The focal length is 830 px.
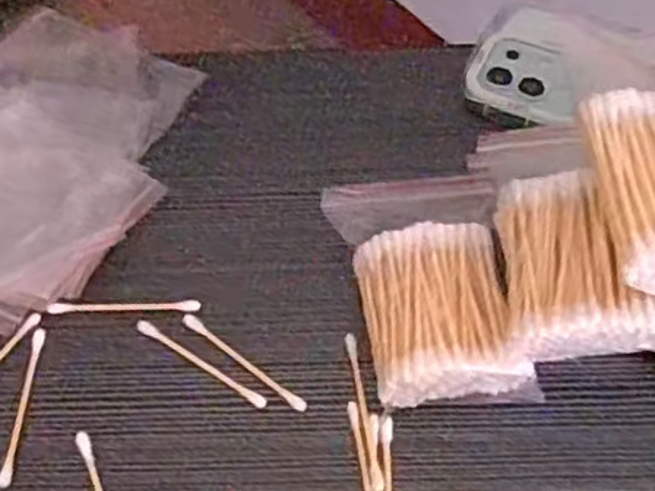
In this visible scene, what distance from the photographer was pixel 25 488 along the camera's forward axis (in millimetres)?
348

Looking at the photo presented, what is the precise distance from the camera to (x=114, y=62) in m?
0.458

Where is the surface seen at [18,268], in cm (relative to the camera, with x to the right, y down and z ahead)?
(-14.3, 1.1, 39.1)

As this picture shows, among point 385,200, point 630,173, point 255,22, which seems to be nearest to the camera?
point 630,173

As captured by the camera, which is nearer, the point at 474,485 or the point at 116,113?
the point at 474,485

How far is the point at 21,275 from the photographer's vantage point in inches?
15.28

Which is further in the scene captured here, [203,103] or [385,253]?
[203,103]

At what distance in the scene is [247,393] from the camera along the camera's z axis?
360mm

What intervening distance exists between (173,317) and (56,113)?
0.463ft

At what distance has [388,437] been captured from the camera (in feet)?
1.124

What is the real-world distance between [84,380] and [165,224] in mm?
85

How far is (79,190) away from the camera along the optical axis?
41.7 centimetres

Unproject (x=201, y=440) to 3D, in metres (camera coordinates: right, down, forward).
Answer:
(-0.054, 0.083, 0.358)

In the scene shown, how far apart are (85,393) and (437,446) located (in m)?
0.154

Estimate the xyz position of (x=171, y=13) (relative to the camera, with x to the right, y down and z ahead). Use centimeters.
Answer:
(-21.3, -31.7, 115.0)

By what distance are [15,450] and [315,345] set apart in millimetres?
134

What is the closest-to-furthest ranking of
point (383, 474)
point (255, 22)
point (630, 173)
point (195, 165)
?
point (630, 173), point (383, 474), point (195, 165), point (255, 22)

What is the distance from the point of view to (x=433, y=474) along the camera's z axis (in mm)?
346

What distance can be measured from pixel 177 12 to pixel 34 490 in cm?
91.4

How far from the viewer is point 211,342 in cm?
37.1

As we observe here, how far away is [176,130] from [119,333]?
115 mm

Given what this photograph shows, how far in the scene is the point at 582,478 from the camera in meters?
0.340

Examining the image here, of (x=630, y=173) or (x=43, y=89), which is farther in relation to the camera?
(x=43, y=89)
